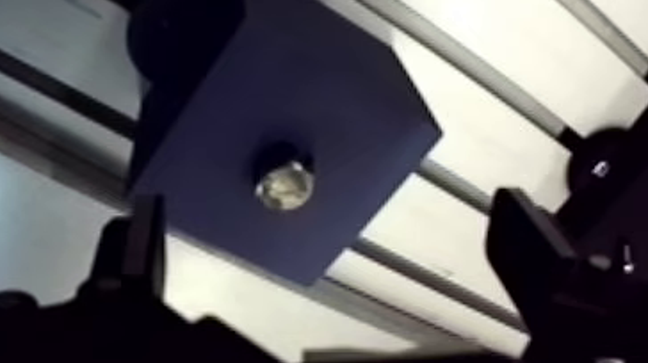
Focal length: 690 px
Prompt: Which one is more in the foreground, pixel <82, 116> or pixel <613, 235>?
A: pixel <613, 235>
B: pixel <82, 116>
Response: B: pixel <82, 116>

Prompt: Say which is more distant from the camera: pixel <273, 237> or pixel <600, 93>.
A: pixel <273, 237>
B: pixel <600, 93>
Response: B: pixel <600, 93>

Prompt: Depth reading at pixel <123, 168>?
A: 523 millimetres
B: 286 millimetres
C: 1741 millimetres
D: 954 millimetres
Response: B: 286 millimetres

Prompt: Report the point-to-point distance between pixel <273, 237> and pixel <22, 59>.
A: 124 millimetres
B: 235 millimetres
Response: A: 124 millimetres

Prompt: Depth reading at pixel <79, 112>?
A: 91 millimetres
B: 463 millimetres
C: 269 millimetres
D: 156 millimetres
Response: C: 269 millimetres

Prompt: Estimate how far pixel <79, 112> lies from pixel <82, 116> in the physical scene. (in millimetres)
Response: 2 millimetres

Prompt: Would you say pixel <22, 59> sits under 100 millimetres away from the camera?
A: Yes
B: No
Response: B: No

